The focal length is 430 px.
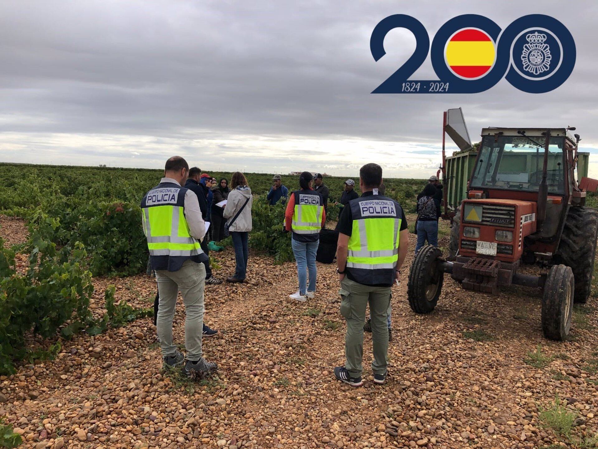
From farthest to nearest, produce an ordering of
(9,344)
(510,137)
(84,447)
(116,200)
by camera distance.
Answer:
(116,200), (510,137), (9,344), (84,447)

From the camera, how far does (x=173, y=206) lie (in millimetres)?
3768

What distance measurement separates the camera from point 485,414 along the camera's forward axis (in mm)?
3770

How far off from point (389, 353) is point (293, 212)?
248 centimetres

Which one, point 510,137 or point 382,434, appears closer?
point 382,434

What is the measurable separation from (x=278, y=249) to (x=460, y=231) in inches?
172

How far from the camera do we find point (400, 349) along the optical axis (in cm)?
502

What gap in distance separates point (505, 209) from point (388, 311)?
7.85 ft

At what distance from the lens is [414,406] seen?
3.83 m

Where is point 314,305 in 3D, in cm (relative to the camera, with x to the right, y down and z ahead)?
(23, 122, 643)

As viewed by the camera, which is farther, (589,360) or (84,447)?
(589,360)

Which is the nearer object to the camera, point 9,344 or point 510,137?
point 9,344

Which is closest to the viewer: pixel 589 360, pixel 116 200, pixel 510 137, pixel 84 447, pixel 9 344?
pixel 84 447

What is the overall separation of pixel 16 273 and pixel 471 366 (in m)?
4.84

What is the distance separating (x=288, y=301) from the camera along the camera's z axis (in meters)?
6.58

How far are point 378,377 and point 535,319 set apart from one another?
3.30 meters

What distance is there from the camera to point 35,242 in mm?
4531

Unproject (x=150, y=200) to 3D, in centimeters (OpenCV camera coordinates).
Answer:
(-133, -21, 382)

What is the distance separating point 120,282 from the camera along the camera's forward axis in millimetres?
7176

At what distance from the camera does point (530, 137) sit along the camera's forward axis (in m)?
6.61

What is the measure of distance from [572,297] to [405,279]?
3.14 m

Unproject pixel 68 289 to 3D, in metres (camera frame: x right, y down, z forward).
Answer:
(-2.41, 0.67, 4.46)

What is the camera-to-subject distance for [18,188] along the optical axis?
1630cm
